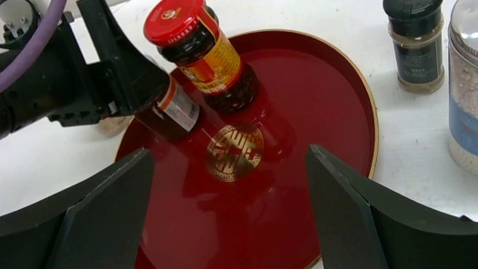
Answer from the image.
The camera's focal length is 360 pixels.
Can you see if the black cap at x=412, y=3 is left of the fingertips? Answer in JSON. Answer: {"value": false}
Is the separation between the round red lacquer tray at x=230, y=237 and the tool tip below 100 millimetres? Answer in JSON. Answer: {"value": false}
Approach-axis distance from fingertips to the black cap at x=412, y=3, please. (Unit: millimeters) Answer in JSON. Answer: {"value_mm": 144}
